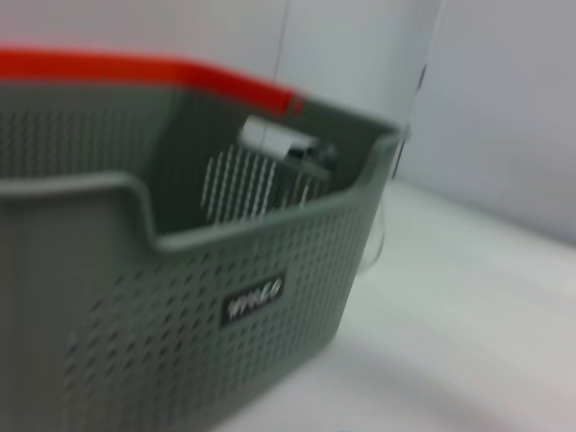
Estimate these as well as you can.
The point at (471, 124) is at a depth of 951 mm.
The vector from the point at (298, 292) to the grey-green storage bin seen at (98, 300) has a length of 161 mm.
The camera sees the grey-green storage bin seen at (98, 300) at a depth of 253 mm.
Seen from the camera, the point at (412, 142) lies at a depth of 1011 mm.
The real-world distance between the point at (447, 269) and the point at (412, 142) is approximately 363 mm.
From the camera's viewpoint, the closer of the point at (298, 292) and the point at (457, 318) is the point at (298, 292).
Along the camera's viewing axis, the point at (30, 418) is 254 mm out.
Given the point at (167, 304) and the point at (447, 269), the farther one from the lens is the point at (447, 269).
